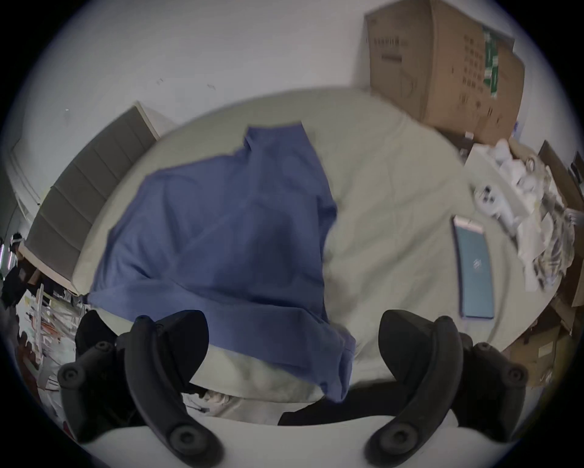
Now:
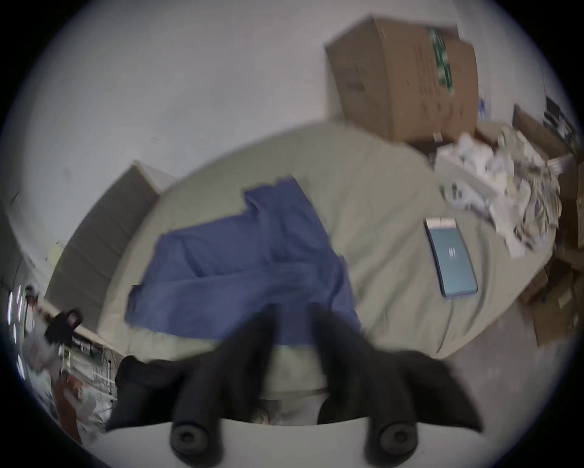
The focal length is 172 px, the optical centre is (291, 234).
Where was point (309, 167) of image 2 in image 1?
[323, 124]
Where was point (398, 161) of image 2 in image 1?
[427, 143]
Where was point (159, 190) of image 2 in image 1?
[156, 135]
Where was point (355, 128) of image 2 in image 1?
[382, 101]
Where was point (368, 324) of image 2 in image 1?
[365, 333]
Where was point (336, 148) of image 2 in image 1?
[358, 112]
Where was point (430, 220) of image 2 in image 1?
[458, 219]
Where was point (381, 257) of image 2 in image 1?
[397, 245]
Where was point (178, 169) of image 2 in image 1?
[180, 113]
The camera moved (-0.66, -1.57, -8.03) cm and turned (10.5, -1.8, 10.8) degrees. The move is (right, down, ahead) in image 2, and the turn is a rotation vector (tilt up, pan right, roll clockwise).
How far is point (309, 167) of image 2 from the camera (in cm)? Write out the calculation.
In image 1: (323, 124)
Lens distortion: too large to triangulate
Depth by eye ~ 52.7 cm
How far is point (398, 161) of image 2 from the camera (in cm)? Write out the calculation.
In image 1: (427, 143)
Lens distortion: too large to triangulate
Depth by eye ~ 42.3 cm
